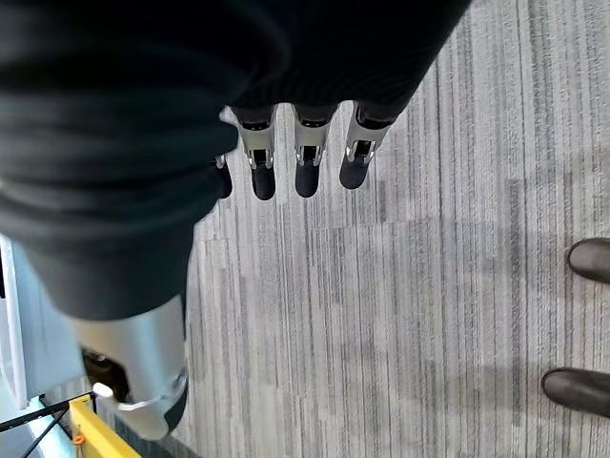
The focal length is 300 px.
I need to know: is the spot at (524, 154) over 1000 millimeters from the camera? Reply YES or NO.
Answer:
NO
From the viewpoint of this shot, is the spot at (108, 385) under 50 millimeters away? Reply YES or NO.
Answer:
NO
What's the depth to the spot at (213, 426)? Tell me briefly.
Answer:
The camera is 1018 millimeters from the spot at (213, 426).
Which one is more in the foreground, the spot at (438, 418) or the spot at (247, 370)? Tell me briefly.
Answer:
The spot at (438, 418) sits closer.
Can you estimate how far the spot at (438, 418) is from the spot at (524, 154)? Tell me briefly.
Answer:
I get 489 millimeters.
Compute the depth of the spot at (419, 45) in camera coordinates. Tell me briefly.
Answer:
Close to 66 millimeters.
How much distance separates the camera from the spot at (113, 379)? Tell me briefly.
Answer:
I'd say 70 millimeters.
